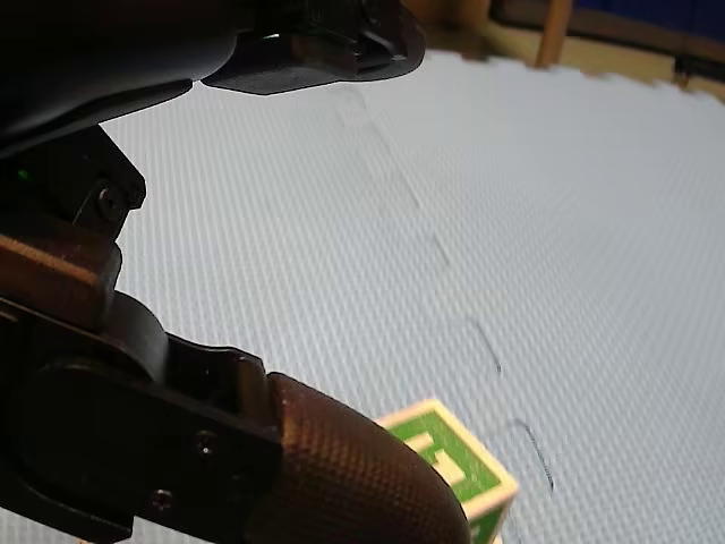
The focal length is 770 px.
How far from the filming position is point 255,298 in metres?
0.295

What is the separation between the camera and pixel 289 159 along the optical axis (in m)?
0.385

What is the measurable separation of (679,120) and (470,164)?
0.814ft

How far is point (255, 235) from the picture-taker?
33.0 centimetres

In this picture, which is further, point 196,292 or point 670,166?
point 670,166

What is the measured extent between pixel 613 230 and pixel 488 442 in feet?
0.574

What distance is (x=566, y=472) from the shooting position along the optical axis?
23.8 cm

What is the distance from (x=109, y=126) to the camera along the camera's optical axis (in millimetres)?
400

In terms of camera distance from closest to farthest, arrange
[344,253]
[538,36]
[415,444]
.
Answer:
[415,444], [344,253], [538,36]

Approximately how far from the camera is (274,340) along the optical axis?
0.912 feet

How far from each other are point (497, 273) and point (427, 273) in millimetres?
32

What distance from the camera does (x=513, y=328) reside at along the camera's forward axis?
0.296 metres

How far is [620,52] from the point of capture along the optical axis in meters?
2.168

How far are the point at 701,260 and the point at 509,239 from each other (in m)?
0.116

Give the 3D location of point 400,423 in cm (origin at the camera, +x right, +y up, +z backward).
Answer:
(2.0, -2.5, -16.8)

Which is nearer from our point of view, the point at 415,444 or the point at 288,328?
the point at 415,444

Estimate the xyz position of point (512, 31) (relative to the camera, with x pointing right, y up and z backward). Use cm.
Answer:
(66.8, 91.6, -228.1)

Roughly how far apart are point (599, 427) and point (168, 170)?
0.234 m

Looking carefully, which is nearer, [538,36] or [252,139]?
[252,139]

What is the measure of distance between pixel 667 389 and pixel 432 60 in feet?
1.109

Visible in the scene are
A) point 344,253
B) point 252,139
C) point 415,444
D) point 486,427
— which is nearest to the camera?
point 415,444

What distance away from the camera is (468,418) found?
25.5 cm

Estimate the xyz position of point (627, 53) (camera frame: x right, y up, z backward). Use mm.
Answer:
(1047, 845, -2178)
